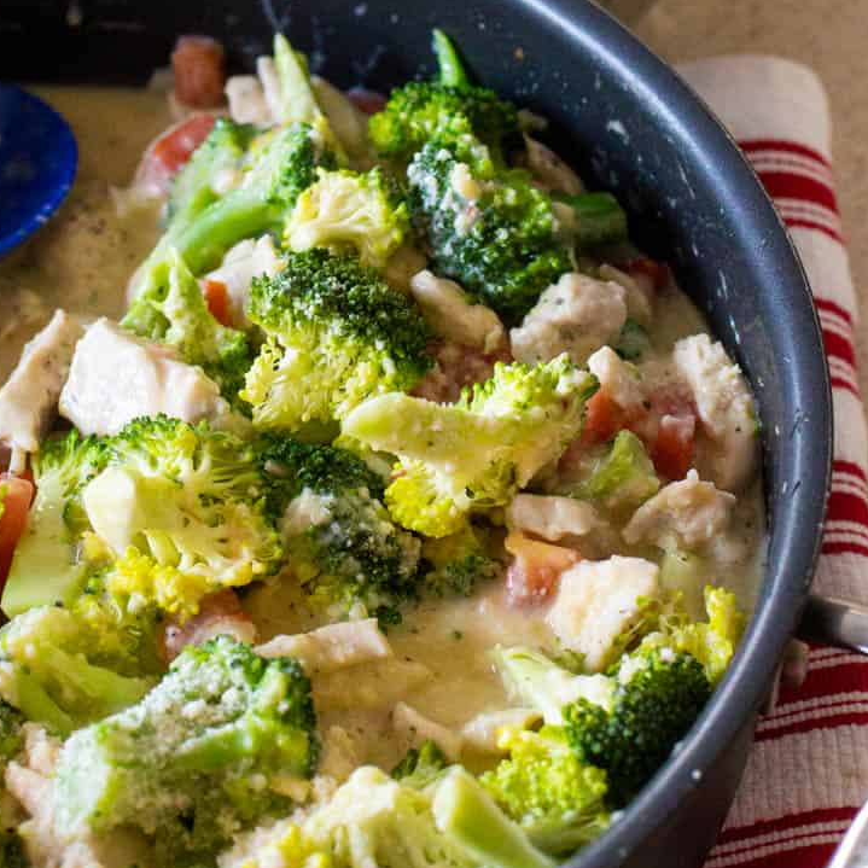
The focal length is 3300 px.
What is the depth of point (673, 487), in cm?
72.0
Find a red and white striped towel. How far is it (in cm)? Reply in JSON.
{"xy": [839, 692], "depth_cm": 72.9}
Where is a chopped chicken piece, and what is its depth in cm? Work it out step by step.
Position in the image: (133, 384)
Opposite edges: (68, 374), (225, 401)
Apparent span = √((225 - 68)² + (401 - 374)²) = 159 px
Real span ≈ 3.6 cm
Depth = focal length · real span / apparent span = 3300 · 3.6 / 159 = 74.7 cm
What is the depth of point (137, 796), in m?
0.657
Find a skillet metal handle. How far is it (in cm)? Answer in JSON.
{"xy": [854, 852], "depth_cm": 61.2}
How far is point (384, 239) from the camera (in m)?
0.759
